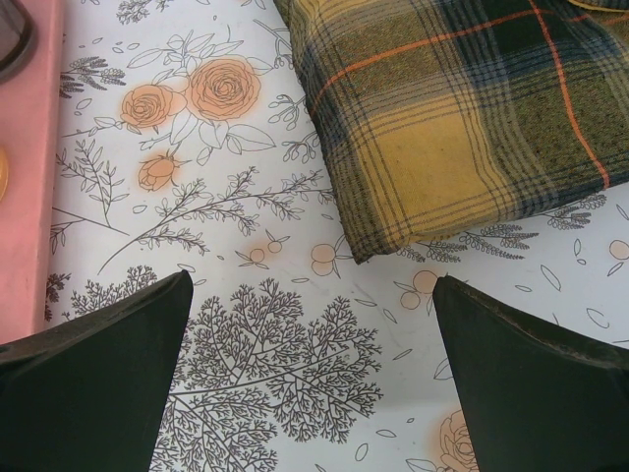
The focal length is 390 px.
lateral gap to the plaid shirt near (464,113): 6.1 cm right
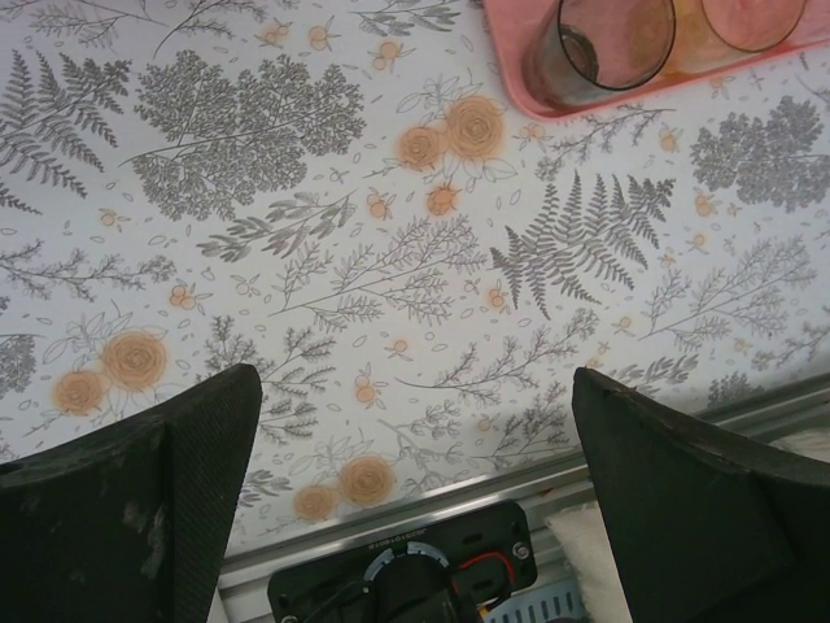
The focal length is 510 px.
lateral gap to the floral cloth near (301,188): 7.8 cm left
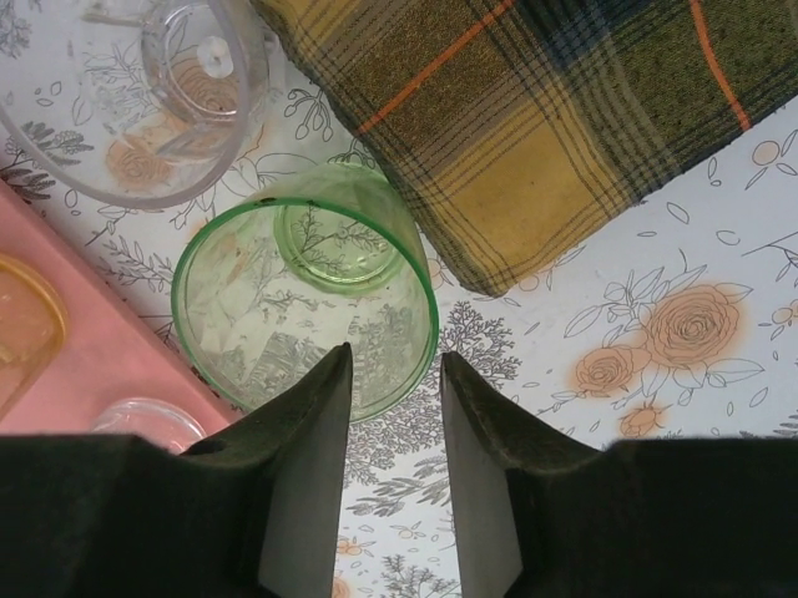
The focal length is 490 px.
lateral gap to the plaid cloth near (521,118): 3.7 cm right
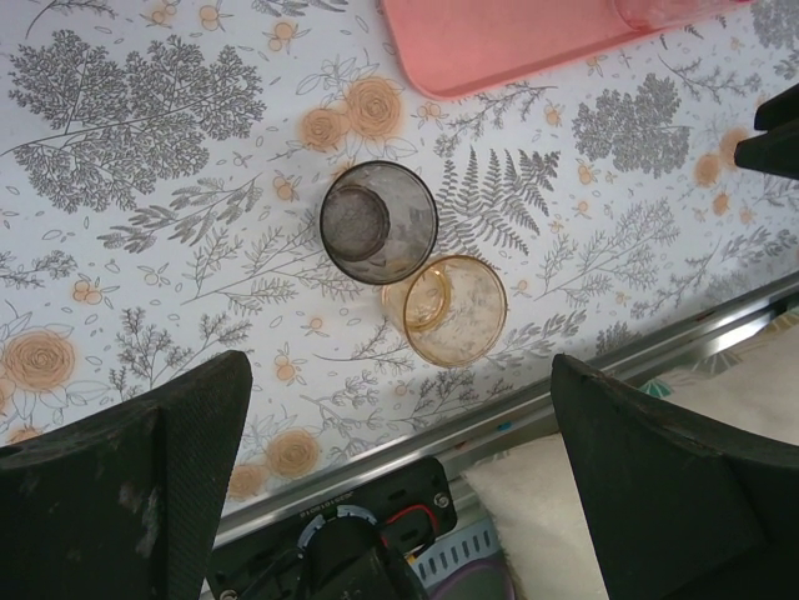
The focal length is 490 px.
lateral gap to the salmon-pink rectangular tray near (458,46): 4.3 cm right
